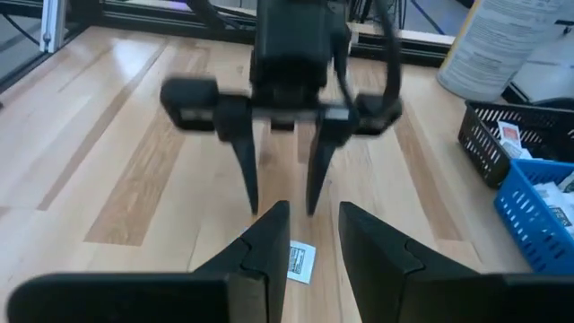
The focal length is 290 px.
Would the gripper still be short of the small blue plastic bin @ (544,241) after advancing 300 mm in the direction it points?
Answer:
No.
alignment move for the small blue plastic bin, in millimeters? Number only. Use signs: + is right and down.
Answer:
210, 95
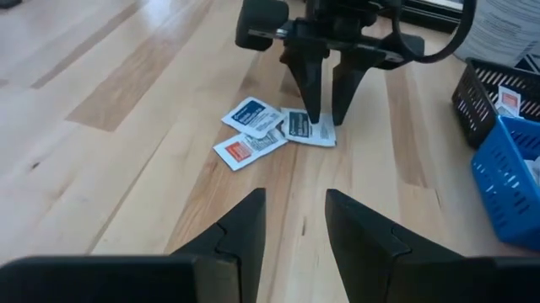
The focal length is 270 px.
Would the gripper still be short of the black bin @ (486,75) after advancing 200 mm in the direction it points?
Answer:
Yes.
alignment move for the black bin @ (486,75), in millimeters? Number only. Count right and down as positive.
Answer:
253, -28
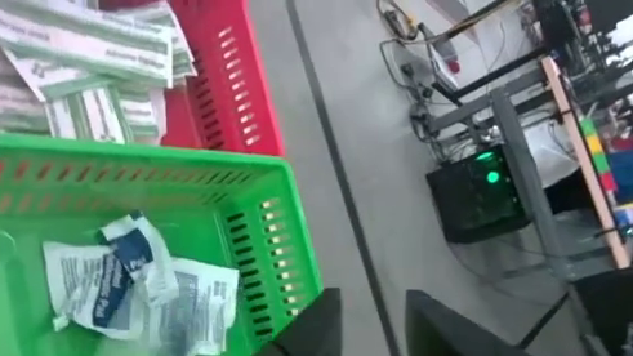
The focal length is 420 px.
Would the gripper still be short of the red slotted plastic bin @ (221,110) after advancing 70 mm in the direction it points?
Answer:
Yes.
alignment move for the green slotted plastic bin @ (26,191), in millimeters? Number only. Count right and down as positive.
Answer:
-130, -15
